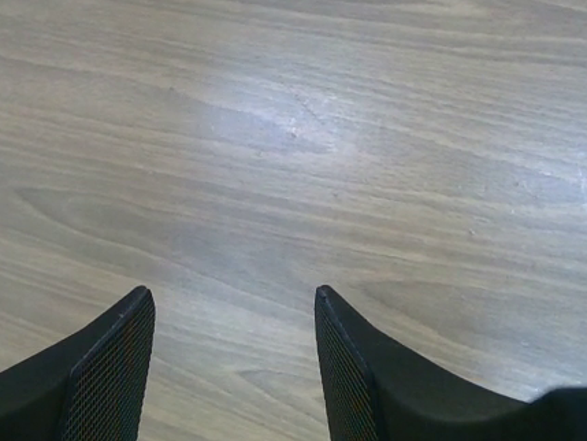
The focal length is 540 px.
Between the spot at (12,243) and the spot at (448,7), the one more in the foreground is the spot at (448,7).
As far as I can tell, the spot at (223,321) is 12in from the camera.
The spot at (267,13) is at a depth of 11in.
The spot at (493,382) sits 11in from the camera.
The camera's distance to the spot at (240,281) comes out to 12in.
